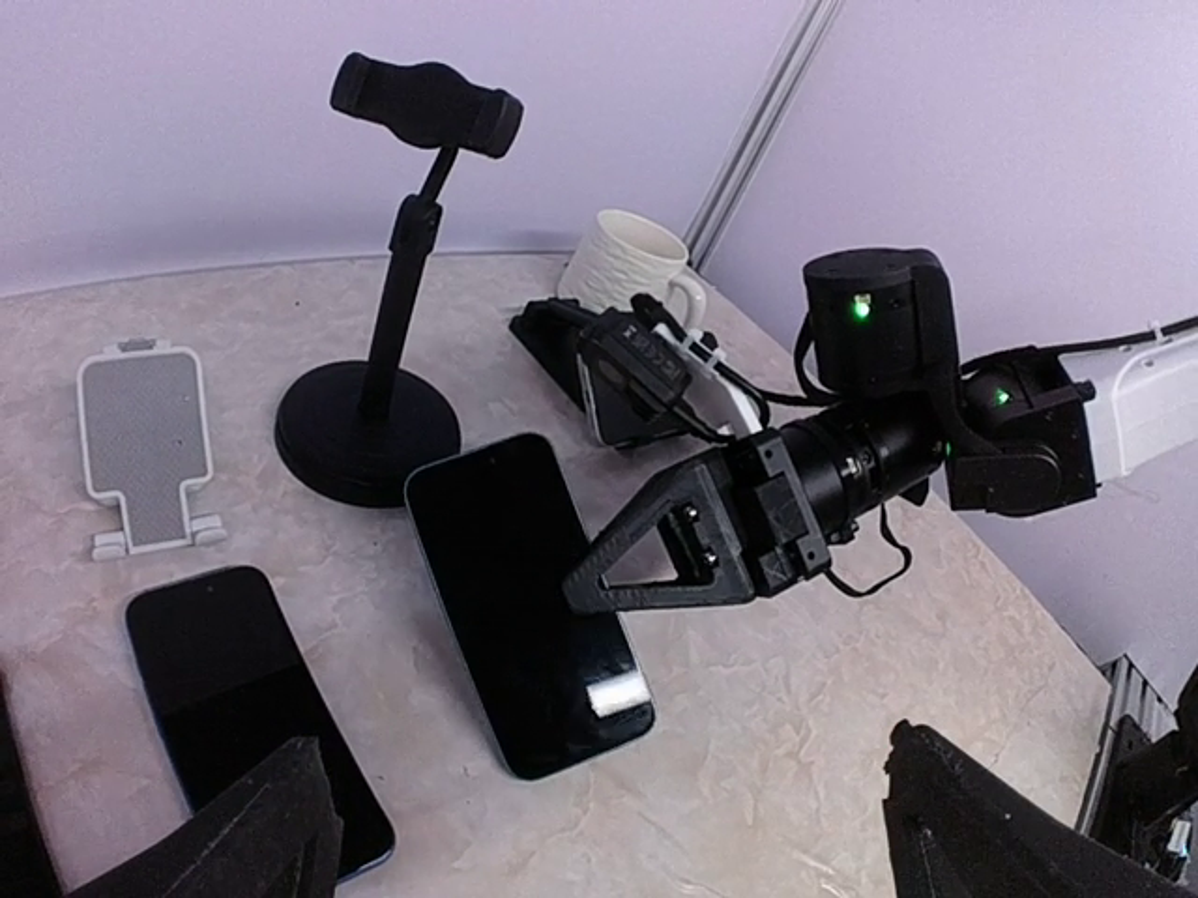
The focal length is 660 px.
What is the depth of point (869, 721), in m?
0.36
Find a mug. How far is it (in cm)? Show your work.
Position in the image: (626, 257)
Edges: (578, 248), (704, 298)
Span in pixels = sqrt((704 - 578)**2 + (298 - 248)**2) = 136 px
Real span ~ 11.5 cm
Depth = focal length * real span / span in pixels = 660 * 11.5 / 136 = 55.8 cm
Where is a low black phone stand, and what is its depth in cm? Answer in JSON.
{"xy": [360, 425], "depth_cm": 36.1}
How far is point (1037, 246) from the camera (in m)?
0.55
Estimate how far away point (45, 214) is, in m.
0.33
